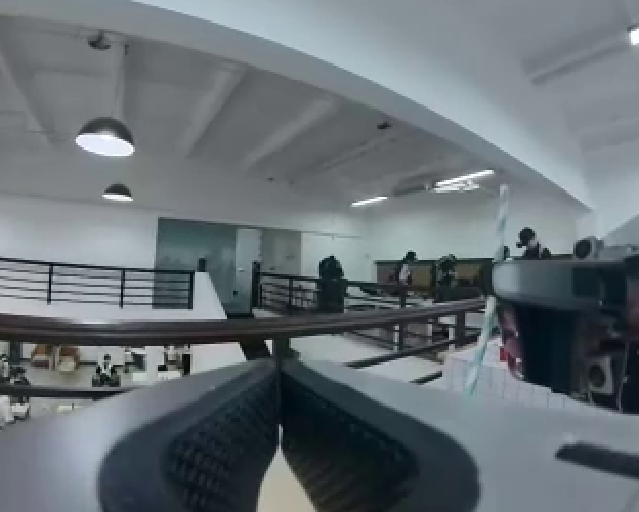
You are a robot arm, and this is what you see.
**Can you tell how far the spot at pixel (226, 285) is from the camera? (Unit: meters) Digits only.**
7.191

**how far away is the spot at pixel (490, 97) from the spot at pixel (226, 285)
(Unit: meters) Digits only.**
6.454

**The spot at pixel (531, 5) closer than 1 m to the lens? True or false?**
False

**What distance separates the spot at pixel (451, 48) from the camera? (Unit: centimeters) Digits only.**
208.9

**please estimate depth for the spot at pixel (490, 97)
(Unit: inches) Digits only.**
95.2

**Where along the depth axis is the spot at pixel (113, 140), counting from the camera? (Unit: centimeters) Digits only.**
205.9

